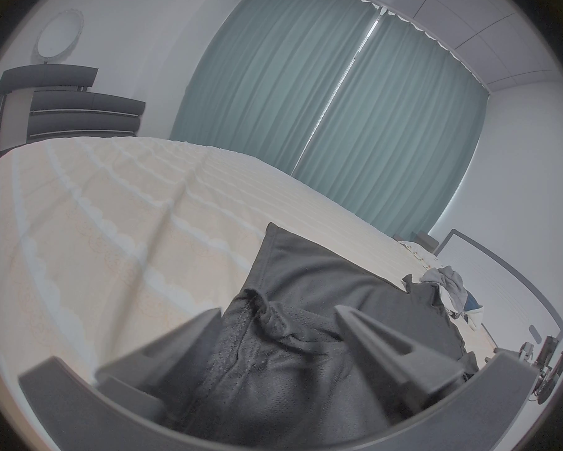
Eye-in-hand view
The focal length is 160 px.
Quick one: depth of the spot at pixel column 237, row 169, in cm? Roughly 55.0cm from the viewpoint.
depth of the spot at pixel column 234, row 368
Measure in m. I'd estimate 0.077m.
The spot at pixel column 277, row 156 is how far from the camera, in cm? Roughly 158.1cm from the viewpoint.
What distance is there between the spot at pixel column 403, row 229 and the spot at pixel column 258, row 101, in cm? Roughly 208.5cm in a straight line.
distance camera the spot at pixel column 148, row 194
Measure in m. Roughly 0.179m from the viewpoint.
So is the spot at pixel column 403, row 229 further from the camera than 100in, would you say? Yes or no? No
